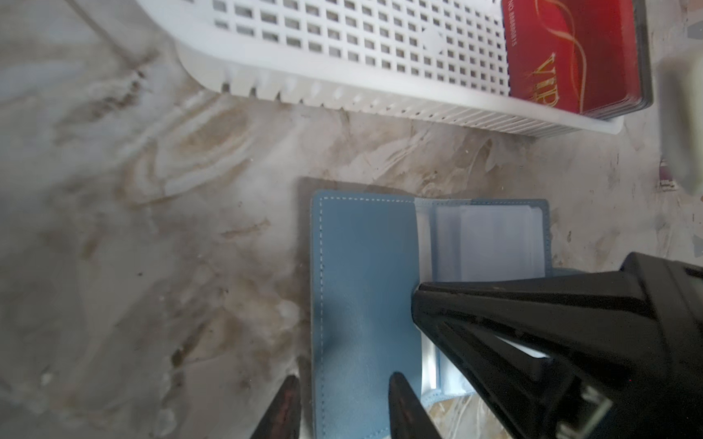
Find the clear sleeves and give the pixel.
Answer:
(491,240)

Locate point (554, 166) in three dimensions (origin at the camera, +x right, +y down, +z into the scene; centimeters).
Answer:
(16.3, -3.9, 22.8)

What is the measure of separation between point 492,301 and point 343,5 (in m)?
0.138

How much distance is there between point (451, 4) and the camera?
17.0cm

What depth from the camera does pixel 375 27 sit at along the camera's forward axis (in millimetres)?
140

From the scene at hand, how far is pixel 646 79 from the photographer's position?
0.169m

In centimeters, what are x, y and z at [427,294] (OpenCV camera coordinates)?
(3.5, 3.3, 12.8)

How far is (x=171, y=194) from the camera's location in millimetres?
95

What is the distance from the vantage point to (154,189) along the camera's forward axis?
92 millimetres

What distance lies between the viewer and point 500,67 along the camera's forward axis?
19.4 cm

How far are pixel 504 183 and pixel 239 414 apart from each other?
19.7 cm

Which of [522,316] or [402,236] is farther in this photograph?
[402,236]

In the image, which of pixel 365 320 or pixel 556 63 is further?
pixel 556 63

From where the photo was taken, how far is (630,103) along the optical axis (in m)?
0.161

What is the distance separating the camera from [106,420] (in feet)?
0.265

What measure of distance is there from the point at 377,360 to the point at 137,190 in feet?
0.365

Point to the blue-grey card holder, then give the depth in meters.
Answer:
(360,275), 0.120 meters

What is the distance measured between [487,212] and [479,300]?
56mm

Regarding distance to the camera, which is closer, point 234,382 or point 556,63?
point 234,382
